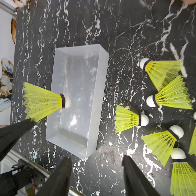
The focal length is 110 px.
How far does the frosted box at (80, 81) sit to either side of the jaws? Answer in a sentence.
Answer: Measured sideways from the fingers, the position of the frosted box at (80, 81) is 60 millimetres to the left.
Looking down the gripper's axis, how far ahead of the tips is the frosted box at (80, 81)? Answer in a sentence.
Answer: Counting only the direction the gripper points, the frosted box at (80, 81) is ahead of the jaw tips by 302 millimetres.
